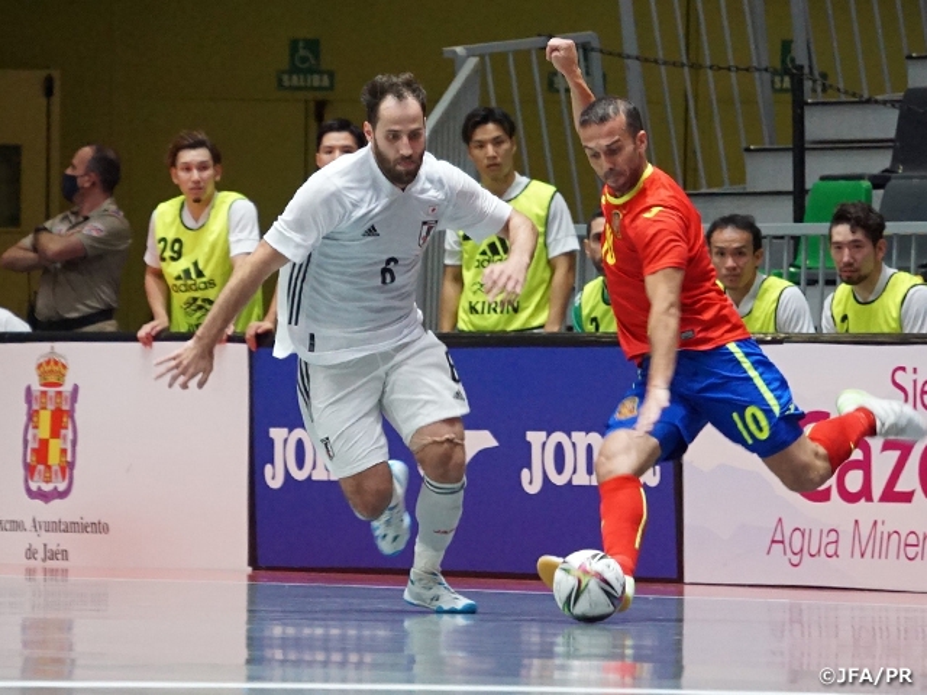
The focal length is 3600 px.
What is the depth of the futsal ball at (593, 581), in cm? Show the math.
Opposite edges: (588, 549), (588, 622)
Physical span ≈ 25.5 cm
Apparent span = 622 − 549 = 73 px
Depth = focal length × physical span / apparent span = 3600 × 25.5 / 73 = 1257.5 cm
